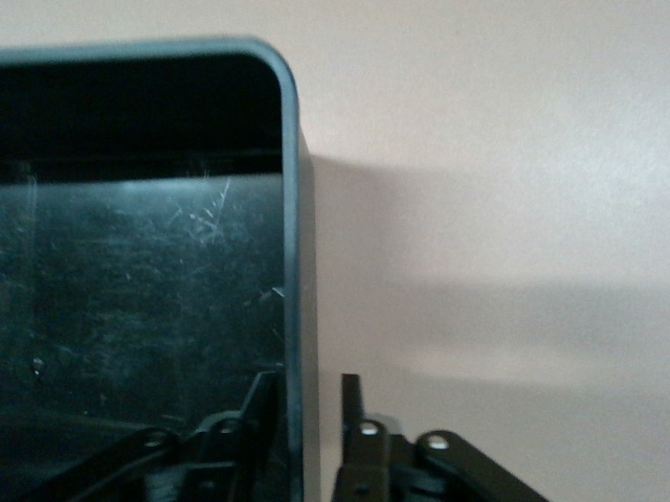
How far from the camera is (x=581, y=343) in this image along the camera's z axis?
191mm

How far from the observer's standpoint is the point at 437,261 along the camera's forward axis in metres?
0.194

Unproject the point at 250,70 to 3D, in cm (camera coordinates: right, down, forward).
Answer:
(-2.4, -5.1, 11.3)

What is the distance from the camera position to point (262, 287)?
0.187 m

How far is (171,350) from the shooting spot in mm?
190

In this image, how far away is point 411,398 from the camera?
198mm

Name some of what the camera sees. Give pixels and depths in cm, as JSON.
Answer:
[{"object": "box wall", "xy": [291, 208], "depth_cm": 10.8}]

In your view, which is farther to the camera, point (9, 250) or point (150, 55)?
point (9, 250)

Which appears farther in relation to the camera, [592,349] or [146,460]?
[592,349]

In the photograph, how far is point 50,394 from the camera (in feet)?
0.639

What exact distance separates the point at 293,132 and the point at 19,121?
113 mm

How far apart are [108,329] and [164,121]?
0.353ft

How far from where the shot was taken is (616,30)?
0.597 feet

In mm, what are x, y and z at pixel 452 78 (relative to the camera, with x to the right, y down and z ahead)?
(54, -81, 189)

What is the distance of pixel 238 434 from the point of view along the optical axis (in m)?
0.115

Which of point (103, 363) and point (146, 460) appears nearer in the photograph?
point (146, 460)

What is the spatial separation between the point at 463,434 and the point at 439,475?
11.0cm

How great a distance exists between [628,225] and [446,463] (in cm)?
15.2
